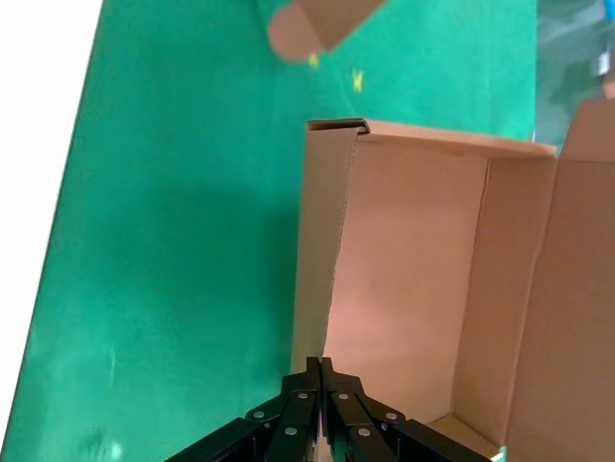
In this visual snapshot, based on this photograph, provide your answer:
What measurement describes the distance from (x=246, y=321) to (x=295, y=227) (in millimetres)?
80

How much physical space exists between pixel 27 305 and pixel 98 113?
10.9 centimetres

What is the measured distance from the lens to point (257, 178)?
282 mm

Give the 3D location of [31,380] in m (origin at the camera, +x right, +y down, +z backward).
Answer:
(-0.139, 0.075, -0.192)

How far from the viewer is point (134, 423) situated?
0.223 metres

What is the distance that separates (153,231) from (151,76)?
0.094 m

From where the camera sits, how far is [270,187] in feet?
0.948

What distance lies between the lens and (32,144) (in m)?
0.196

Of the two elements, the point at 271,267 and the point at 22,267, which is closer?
the point at 22,267

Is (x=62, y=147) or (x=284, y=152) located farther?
(x=284, y=152)

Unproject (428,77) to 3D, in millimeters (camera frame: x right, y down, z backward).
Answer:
(132, -167, -420)

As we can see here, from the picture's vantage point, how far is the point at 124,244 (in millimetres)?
222

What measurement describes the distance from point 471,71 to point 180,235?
418 mm

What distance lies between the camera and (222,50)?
265mm

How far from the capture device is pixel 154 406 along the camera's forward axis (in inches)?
9.08

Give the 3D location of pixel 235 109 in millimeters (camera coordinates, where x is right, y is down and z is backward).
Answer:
(-51, -85, -271)

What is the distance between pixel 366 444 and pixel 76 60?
0.233 meters

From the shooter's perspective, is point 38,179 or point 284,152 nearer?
point 38,179

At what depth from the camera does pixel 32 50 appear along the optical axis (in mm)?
197

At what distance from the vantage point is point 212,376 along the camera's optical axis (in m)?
0.255

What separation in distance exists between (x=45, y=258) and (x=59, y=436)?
94 millimetres
